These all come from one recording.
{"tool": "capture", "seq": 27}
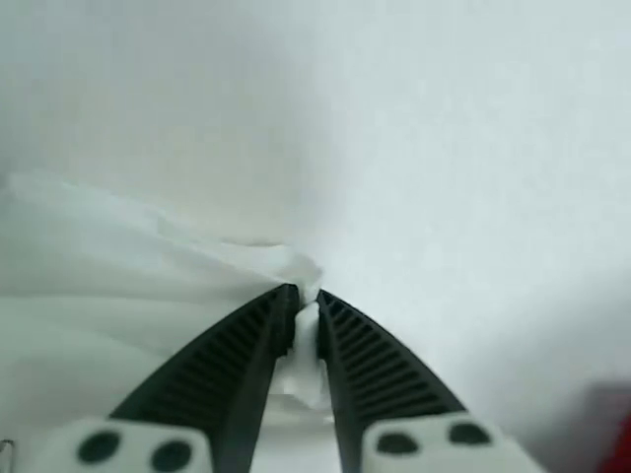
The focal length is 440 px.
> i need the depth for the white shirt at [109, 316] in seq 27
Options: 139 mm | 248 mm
139 mm
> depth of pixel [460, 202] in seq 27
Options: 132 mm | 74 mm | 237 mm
132 mm
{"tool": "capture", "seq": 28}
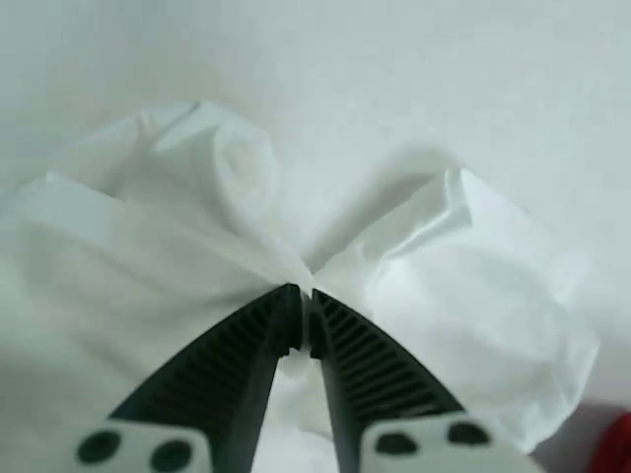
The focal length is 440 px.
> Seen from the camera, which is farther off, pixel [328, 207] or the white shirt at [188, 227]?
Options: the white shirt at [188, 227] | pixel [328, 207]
pixel [328, 207]
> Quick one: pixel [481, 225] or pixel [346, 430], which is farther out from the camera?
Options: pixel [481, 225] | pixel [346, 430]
pixel [481, 225]
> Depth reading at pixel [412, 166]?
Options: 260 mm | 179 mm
179 mm
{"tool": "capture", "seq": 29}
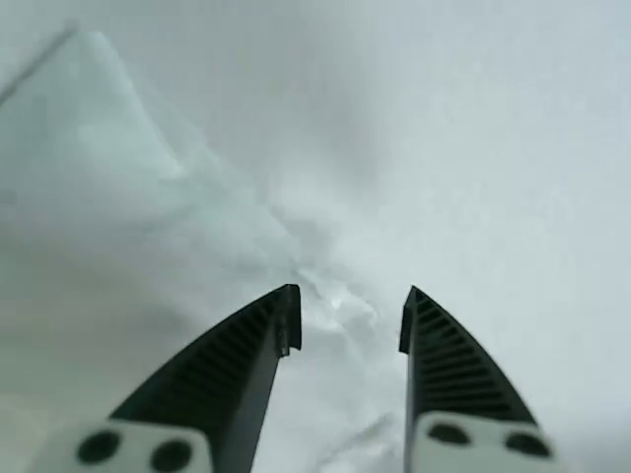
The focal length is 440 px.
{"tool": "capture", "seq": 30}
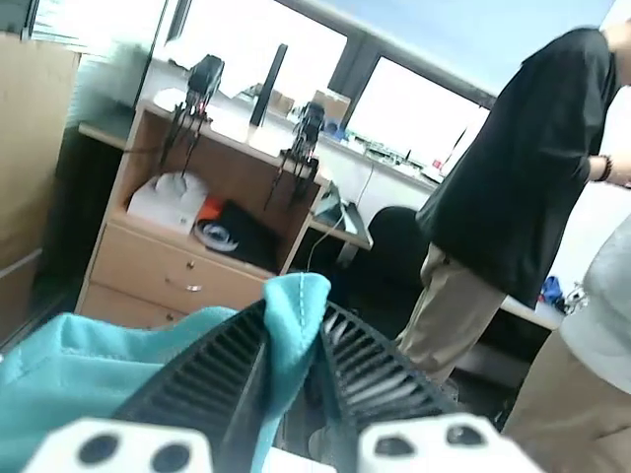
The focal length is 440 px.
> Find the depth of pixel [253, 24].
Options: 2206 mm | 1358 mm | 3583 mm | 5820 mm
2206 mm
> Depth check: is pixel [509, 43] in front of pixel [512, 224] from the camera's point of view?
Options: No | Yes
No
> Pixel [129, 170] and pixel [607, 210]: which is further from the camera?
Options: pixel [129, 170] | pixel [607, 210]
pixel [607, 210]
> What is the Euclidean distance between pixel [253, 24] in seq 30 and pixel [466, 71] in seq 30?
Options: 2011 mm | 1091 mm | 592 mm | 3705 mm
1091 mm
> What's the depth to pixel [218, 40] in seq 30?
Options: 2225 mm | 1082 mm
2225 mm
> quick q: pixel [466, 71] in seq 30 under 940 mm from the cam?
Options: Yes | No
No
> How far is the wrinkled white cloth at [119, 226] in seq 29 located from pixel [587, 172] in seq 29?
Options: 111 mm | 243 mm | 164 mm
164 mm
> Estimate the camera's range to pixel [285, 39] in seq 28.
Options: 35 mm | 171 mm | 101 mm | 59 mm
171 mm
